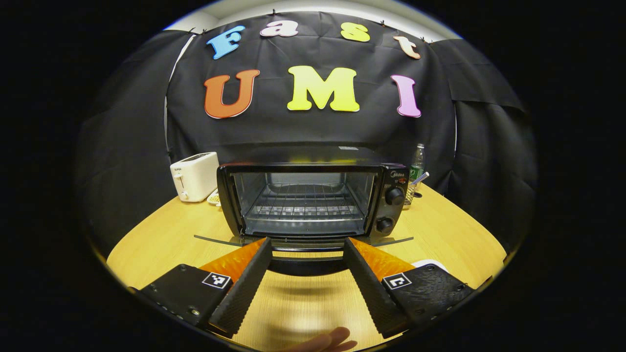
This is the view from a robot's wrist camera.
depth to point x=337, y=253 (inches) = 10.1
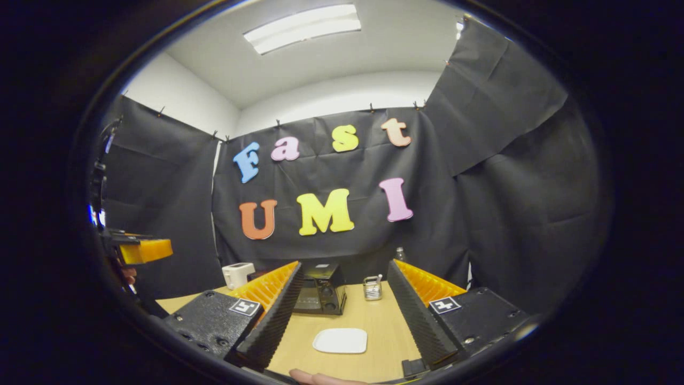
depth to point x=313, y=307 (inches) = 19.1
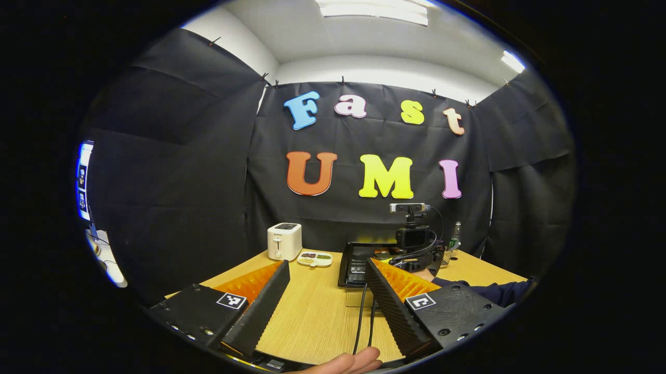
depth to point x=267, y=291 (inches) = 3.3
